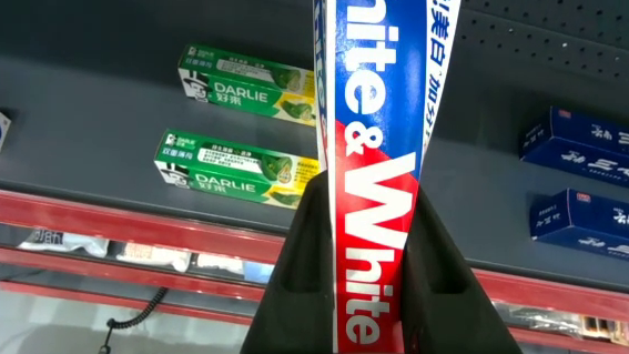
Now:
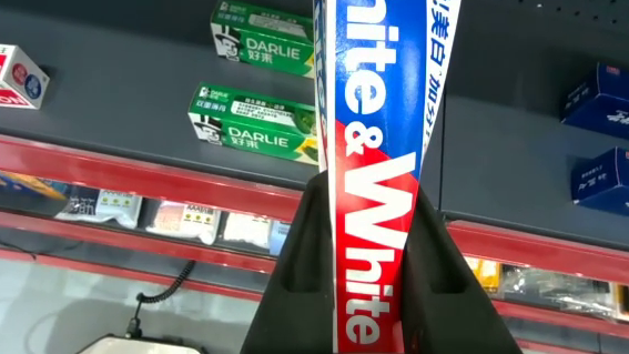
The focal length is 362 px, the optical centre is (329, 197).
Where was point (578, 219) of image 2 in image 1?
[536, 254]
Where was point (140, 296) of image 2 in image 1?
[111, 322]
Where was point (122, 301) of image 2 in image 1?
[91, 326]
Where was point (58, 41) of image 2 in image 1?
[21, 82]
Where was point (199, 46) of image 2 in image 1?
[168, 86]
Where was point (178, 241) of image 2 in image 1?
[149, 268]
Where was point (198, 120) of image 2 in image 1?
[164, 167]
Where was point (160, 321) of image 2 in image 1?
[132, 346]
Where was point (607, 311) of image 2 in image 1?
[573, 328]
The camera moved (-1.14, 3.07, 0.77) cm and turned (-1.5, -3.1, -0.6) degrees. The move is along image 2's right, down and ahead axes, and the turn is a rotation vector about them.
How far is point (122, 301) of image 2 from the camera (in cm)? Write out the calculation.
Match in image 1: (91, 326)
Lens distortion: small
Corrected for the turn = (91, 326) rotated by (1.5, 3.1, 0.6) degrees = (119, 309)
Disparity in y = 309 - 301 = 8 px, too small to triangulate
Depth by eye ≈ 112.2 cm
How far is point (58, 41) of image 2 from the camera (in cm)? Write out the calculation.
Match in image 1: (21, 82)
Lens distortion: small
Corrected for the turn = (21, 82) rotated by (1.5, 3.1, 0.6) degrees = (52, 74)
Disparity in y = 74 - 41 = 33 px
Pixels from centre = 74 - 197 = -123 px
Depth = (focal length * move down - pixels from centre * move ahead) / disparity = (362 * 3.07 - (-123) * 0.77) / 33 = (1111.34 - (-94.71)) / 33 = 1206.05 / 33 = 36.5 cm
